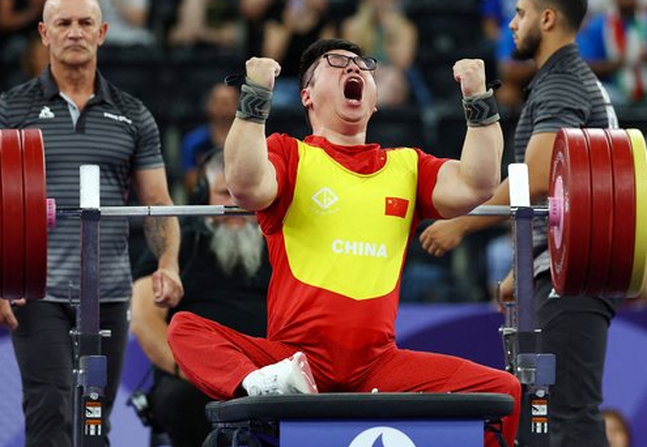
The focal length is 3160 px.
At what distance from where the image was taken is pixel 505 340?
382 inches

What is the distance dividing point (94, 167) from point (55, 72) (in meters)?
2.27

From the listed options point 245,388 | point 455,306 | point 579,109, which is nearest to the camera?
point 245,388

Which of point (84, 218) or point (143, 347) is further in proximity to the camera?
point (143, 347)

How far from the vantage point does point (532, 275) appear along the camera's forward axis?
9.46 m

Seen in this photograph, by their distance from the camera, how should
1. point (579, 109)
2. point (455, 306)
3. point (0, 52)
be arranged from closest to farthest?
point (579, 109), point (455, 306), point (0, 52)

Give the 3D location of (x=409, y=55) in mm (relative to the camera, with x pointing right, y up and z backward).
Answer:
(538, 1048, -19718)

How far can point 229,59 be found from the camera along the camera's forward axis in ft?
63.3

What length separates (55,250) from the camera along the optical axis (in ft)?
37.4

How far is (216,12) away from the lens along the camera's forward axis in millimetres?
20242

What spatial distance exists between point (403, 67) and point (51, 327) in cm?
880

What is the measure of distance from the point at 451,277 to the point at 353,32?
4.40 meters

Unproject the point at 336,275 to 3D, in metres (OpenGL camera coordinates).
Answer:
(0.04, -0.15, -9.15)

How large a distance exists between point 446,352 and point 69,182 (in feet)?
11.6

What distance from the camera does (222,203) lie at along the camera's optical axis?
1237 cm

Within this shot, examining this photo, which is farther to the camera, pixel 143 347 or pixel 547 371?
pixel 143 347

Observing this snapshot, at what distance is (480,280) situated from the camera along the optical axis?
1597 centimetres

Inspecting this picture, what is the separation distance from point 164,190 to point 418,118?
6.56 metres

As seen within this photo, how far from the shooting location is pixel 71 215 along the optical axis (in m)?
9.51

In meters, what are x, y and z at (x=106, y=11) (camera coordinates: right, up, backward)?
(-1.38, 1.35, -20.15)

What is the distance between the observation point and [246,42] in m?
20.5

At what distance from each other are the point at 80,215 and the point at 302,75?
99 cm

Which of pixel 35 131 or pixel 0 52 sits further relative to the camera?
pixel 0 52
